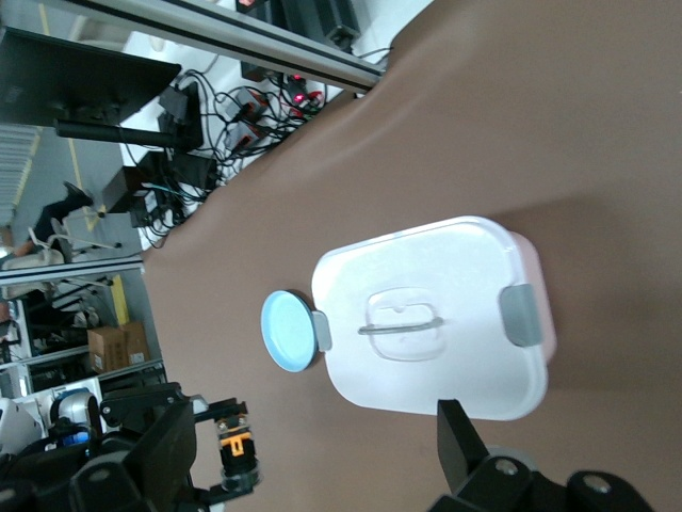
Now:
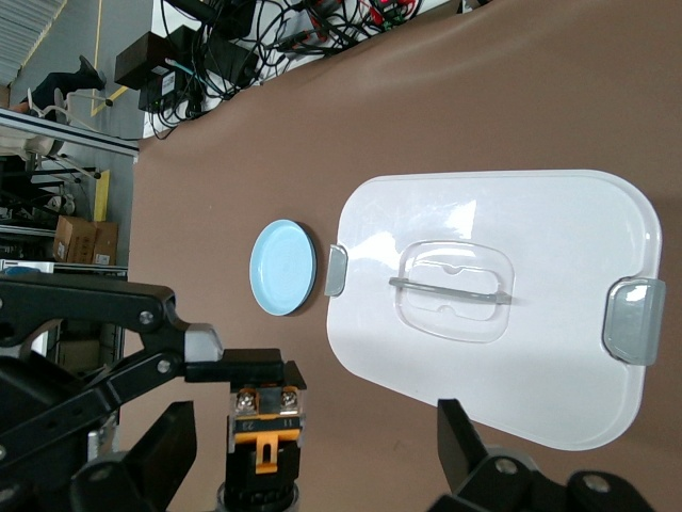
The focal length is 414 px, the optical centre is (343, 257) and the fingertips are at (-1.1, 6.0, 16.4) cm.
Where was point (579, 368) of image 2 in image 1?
[498, 358]
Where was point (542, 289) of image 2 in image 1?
[460, 308]
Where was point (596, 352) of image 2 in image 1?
[504, 344]
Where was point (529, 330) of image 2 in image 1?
[461, 340]
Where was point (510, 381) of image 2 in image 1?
[461, 380]
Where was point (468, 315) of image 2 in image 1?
[420, 340]
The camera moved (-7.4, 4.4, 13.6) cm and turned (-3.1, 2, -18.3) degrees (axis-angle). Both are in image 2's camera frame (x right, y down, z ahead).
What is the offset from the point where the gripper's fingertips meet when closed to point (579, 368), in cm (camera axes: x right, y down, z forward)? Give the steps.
Match in image 1: (498, 358)
Lens distortion: small
Without the rotation = (498, 358) rotated by (3.1, -2, 18.3) degrees = (445, 374)
Shift in x = 445 - 579 = -134 px
Pixels from centre = 445 - 343 = 102 px
Depth = (focal length × move right - pixels from centre × move ahead) / shift = (414 × (-7.4) - 102 × 13.6) / (-134) = (-3063.6 - 1387.2) / (-134) = -4450.8 / (-134) = 33.2 cm
Right of the camera ≈ 19.1 cm
Down from the camera ≈ 9.0 cm
Offset = (right, down, depth) - fingertips = (19.1, 9.0, 33.2) - (-1.1, 6.0, 16.4) = (20.2, 3.0, 16.8) cm
Is that point where the fingertips would close? no
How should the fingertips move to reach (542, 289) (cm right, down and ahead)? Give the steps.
Match in image 1: (460, 308)
Lens distortion: small
Without the rotation = (460, 308) rotated by (3.1, -2, 18.3) degrees = (426, 317)
Shift in x = 426 - 542 = -116 px
Pixels from centre = 426 - 343 = 83 px
Depth = (focal length × move right - pixels from centre × move ahead) / shift = (414 × (-7.4) - 83 × 13.6) / (-116) = (-3063.6 - 1128.8) / (-116) = -4192.4 / (-116) = 36.1 cm
Right of the camera = (x - centre x) × depth / focal length = (542 - 343) × 36.1 / 414 = 17.4 cm
Down from the camera = (y - centre y) × depth / focal length = (289 - 257) × 36.1 / 414 = 2.8 cm
Offset = (right, down, depth) - fingertips = (17.4, 2.8, 36.1) - (-1.1, 6.0, 16.4) = (18.5, -3.2, 19.7) cm
Is that point where the fingertips would close? no
